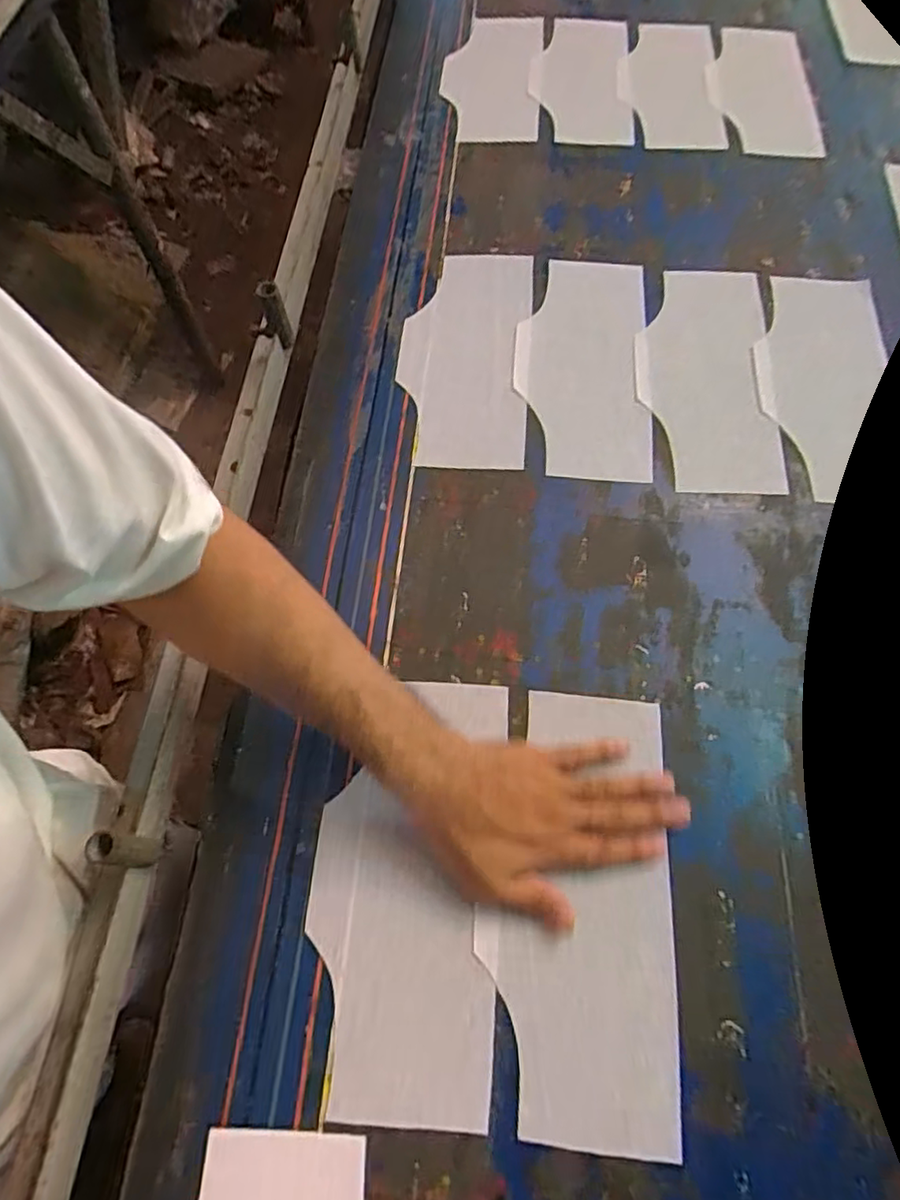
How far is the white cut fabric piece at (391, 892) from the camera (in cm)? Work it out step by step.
Edge pixels: (414, 684), (394, 1128)
Physical size ≈ 32.1 cm
Size in pixels = √((414 − 394)² + (1128 − 684)²) = 444 px
Focal length ≈ 610 px
Distance = focal length × physical size ÷ size in pixels = 610 × 32.1 ÷ 444 = 44.1 cm
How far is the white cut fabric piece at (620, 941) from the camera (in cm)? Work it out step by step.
Edge pixels: (563, 694), (584, 1152)
Physical size ≈ 32.1 cm
Size in pixels = √((584 − 563)² + (1152 − 694)²) = 458 px
Distance = focal length × physical size ÷ size in pixels = 610 × 32.1 ÷ 458 = 42.8 cm
